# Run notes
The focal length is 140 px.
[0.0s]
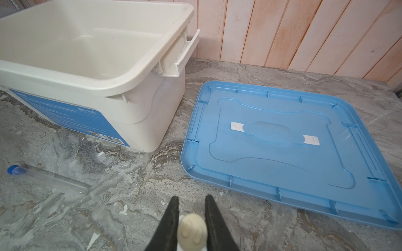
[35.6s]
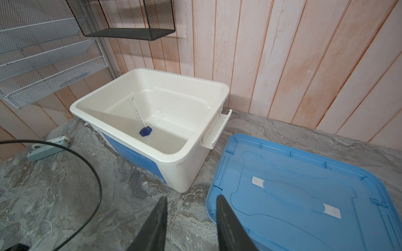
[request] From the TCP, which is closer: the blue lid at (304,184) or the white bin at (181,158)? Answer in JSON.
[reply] {"result": "white bin"}
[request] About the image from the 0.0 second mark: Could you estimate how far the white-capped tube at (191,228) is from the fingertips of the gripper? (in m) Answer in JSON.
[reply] {"result_m": 0.024}
